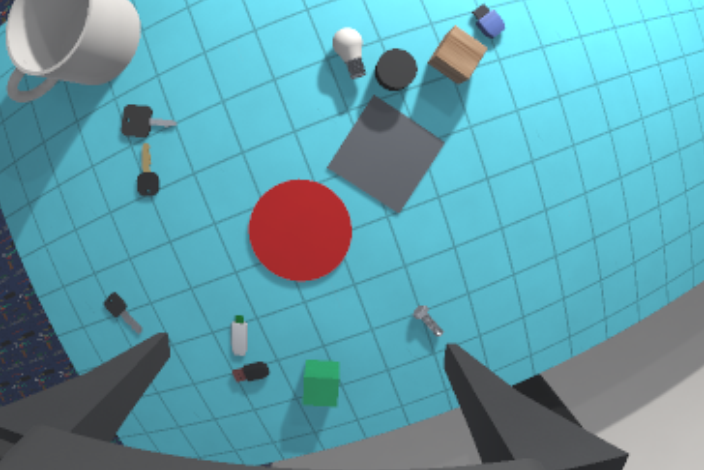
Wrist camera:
[request] How far left/right must the TCP travel to sit in line with the USB stick seen at (x=252, y=372)? In centimetres, please. Positive means right.
[reply] -6.7
[request] How far left/right must the TCP travel to sit in line with the tile seen at (x=385, y=153)? In centimetres, please. Positive means right.
[reply] 4.9
[request] How far left/right must the TCP travel to sit in line with the plug seen at (x=238, y=335)? In centimetres, please. Use signs: + is right.
[reply] -7.8
[request] How far left/right must the TCP travel to sit in line with the cap seen at (x=395, y=70)? In centimetres, please. Positive means right.
[reply] 5.4
[request] How far left/right must the TCP travel to sit in line with the bolt seen at (x=428, y=320)? In centimetres, please. Positive means right.
[reply] 9.0
[request] How far left/right must the TCP travel to sit in line with the coaster seen at (x=300, y=231)? In centimetres, please. Positive means right.
[reply] -2.0
[request] Sideways and up-down adjustment to point the claw at the bulb seen at (x=351, y=51)? In centimetres, please. Use signs: + is right and up.
[reply] [2.1, 14.2]
